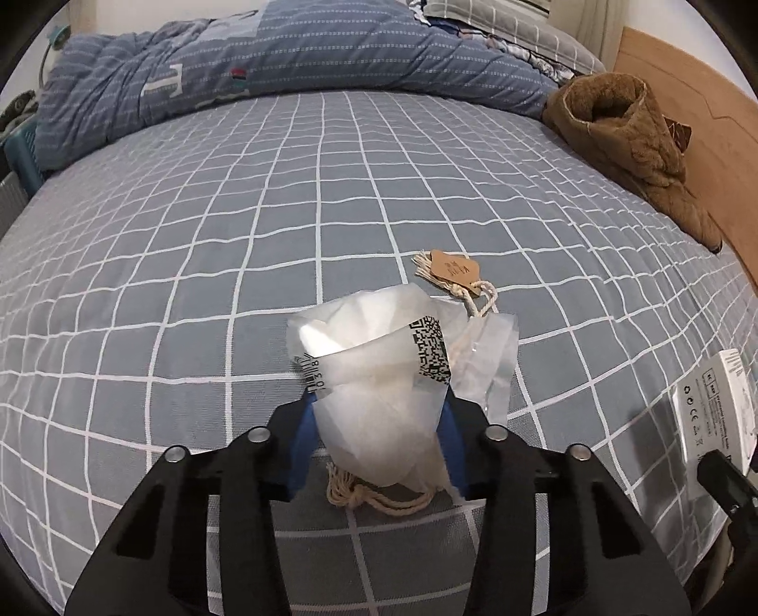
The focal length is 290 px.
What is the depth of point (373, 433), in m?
0.093
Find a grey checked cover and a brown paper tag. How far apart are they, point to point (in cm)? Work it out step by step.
Grey checked cover: pixel (156, 270), depth ≈ 16.6 cm
Brown paper tag: pixel (454, 268), depth ≈ 17.7 cm
Gap in the image plane ≈ 20.8 cm
Depth gap = 17.7 − 16.6 = 1.1 cm
Straight-line distance = √(gap in the image plane² + depth gap²) = √(20.8² + 1.1²) = 20.8 cm
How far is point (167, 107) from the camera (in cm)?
42.8
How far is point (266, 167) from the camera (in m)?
0.269
